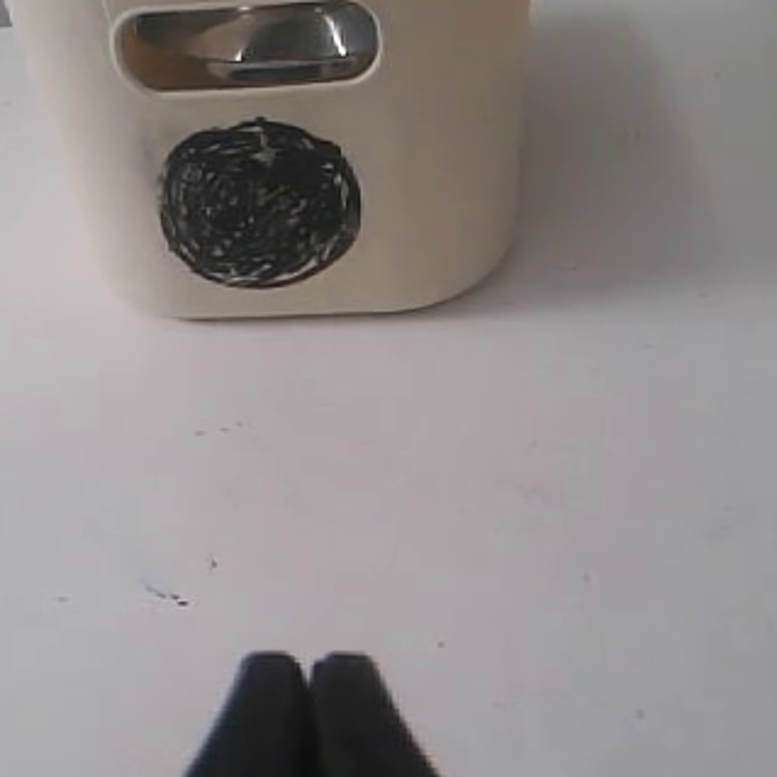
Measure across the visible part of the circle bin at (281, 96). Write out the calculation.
Actual size ≈ 15.4 cm
Opposite edges: (45, 104), (520, 104)
Size in the image = 520 - 45 = 475 px
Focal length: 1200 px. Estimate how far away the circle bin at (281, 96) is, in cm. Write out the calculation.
Distance from the camera = focal length · actual size / size in the image = 1200 · 15.4 / 475 = 38.9 cm
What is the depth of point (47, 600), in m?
0.336
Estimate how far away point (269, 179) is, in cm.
38.4
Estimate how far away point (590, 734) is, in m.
0.282
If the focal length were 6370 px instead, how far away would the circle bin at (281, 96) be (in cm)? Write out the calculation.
Distance from the camera = focal length · actual size / size in the image = 6370 · 15.4 / 475 = 206.5 cm
